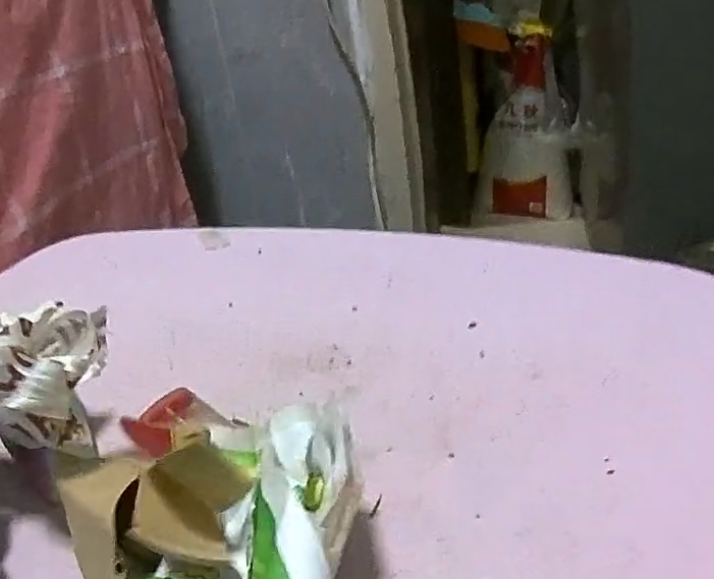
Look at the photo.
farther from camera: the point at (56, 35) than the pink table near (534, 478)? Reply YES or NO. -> YES.
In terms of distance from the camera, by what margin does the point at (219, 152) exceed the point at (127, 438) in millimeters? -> 573 mm.
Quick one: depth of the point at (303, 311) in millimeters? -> 264 mm.
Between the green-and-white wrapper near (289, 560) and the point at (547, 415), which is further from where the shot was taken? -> The point at (547, 415).
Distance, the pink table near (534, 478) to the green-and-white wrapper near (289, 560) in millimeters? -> 92 mm.
